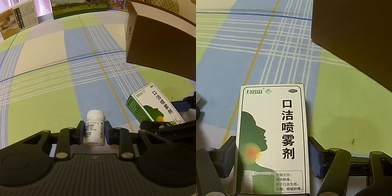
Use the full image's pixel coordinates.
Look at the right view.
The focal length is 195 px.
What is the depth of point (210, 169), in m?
0.076
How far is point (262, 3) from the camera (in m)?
0.284
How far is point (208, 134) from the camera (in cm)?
18.2
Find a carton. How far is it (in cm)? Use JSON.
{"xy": [272, 137], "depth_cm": 13.1}
